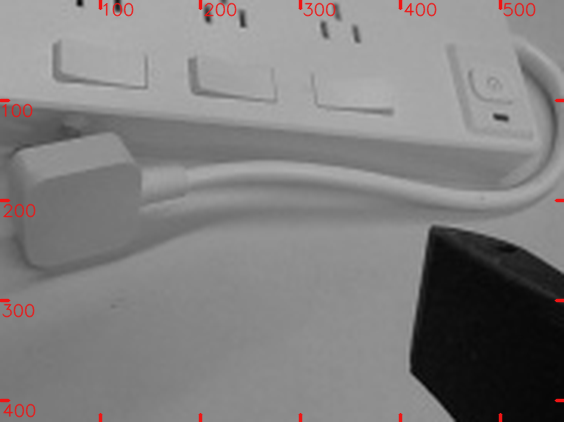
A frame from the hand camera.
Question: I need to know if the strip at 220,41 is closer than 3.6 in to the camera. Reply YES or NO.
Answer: NO

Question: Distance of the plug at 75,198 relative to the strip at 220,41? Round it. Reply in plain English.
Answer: The real-world distance between the strip at 220,41 and the plug at 75,198 is approximately 3 in.

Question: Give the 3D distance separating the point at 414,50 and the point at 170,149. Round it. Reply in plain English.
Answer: The direct distance between the point at 414,50 and the point at 170,149 works out to 4 in.

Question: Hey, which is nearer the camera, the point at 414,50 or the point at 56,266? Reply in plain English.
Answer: Depth-wise, of the point at 414,50 and the point at 56,266, the nearer is the point at 56,266.

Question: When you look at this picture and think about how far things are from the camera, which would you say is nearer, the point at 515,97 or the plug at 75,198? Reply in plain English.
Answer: In this photo, of the point at 515,97 and the plug at 75,198, the one closer to the camera is the plug at 75,198.

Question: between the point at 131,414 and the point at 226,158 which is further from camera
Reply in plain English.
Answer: Between the point at 131,414 and the point at 226,158, the greater distance from the camera belongs to the point at 226,158.

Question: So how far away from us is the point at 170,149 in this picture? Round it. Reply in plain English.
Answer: The range from the camera to the point at 170,149 is 9 in.

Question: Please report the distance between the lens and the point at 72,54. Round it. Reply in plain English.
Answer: The depth of the point at 72,54 is 8 in.

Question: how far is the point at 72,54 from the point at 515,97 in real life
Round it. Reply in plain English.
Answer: The vector from the point at 515,97 to the point at 72,54 has a length of 6 in.

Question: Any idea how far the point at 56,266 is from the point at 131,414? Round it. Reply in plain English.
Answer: A string stretched from the point at 56,266 to the point at 131,414 would measure 2 in.

